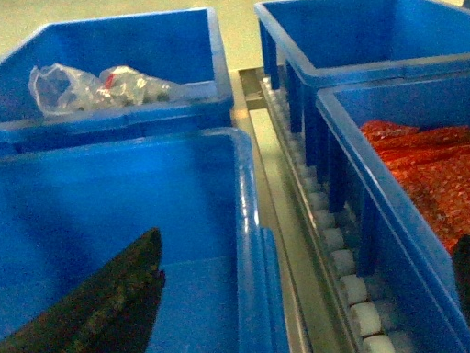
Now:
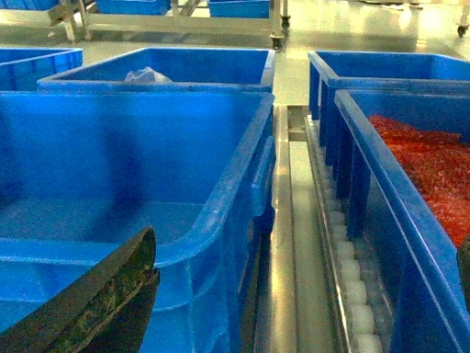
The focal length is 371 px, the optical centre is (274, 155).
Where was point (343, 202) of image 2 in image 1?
[338, 215]
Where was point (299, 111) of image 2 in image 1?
[253, 74]
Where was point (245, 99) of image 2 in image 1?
[208, 141]
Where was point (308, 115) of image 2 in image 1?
[265, 78]
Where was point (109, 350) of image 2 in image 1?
on the gripper
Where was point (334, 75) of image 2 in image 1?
[310, 68]
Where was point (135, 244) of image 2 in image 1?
on the gripper
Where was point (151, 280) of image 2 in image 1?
on the gripper
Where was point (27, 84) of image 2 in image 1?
out of view
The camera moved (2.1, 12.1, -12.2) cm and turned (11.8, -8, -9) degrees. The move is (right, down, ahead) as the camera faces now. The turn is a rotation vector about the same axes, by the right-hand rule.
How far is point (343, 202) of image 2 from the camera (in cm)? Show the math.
In image 1: (338, 215)
Lens distortion: small
Without the rotation = (338, 215) rotated by (-11.8, 8, 9) degrees = (381, 316)
Parallax in y = 316 - 202 = 114 px
Pixels from centre = 316 - 155 = 161 px
Depth = (focal length * move down - pixels from centre * move ahead) / parallax = (371 * 12.1 - 161 * (-12.2)) / 114 = (4489.1 - (-1964.2)) / 114 = 6453.3 / 114 = 56.6 cm
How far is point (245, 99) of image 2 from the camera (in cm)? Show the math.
In image 1: (208, 141)
Lens distortion: small
Without the rotation = (208, 141) rotated by (-11.8, 8, 9) degrees = (257, 211)
Parallax in y = 211 - 99 = 112 px
Pixels from centre = 211 - 155 = 56 px
Depth = (focal length * move down - pixels from centre * move ahead) / parallax = (371 * 12.1 - 56 * (-12.2)) / 112 = (4489.1 - (-683.2)) / 112 = 5172.3 / 112 = 46.2 cm
